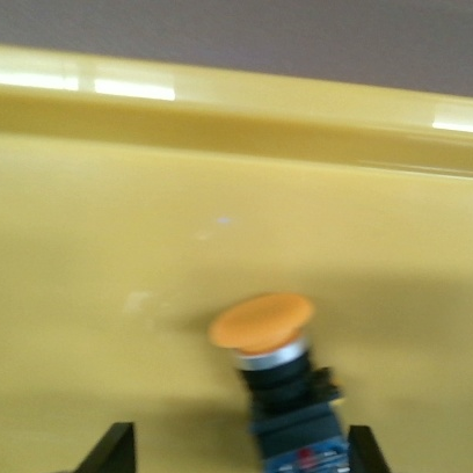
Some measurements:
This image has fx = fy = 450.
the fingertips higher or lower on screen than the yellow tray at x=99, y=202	lower
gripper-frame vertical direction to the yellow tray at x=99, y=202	up
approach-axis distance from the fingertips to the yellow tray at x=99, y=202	22 millimetres
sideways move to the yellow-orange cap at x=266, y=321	right by 7 millimetres
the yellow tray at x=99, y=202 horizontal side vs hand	left
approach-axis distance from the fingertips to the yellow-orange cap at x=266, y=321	7 millimetres
